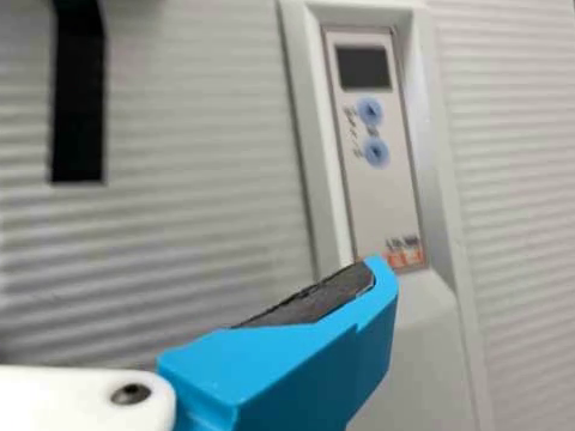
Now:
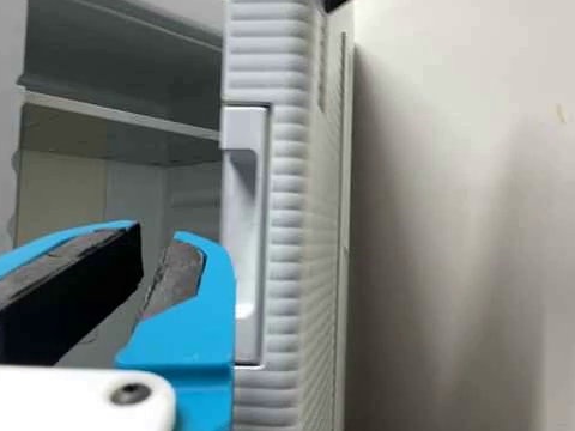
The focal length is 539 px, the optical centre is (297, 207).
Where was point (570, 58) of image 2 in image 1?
out of view
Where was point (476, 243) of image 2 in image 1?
out of view
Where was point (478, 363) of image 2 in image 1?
out of view
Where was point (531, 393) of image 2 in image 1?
out of view
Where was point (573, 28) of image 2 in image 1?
out of view
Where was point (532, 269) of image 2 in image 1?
out of view
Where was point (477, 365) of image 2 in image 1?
out of view
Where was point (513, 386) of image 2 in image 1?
out of view
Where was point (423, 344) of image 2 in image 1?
out of view
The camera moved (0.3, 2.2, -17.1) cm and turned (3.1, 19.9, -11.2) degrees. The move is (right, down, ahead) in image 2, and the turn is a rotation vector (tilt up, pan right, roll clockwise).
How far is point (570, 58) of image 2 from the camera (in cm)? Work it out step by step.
Same point in image 1: out of view, so can't triangulate
Estimated depth ≈ 37.6 cm
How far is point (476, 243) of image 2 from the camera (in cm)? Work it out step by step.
Same point in image 1: out of view, so can't triangulate
Estimated depth ≈ 40.3 cm
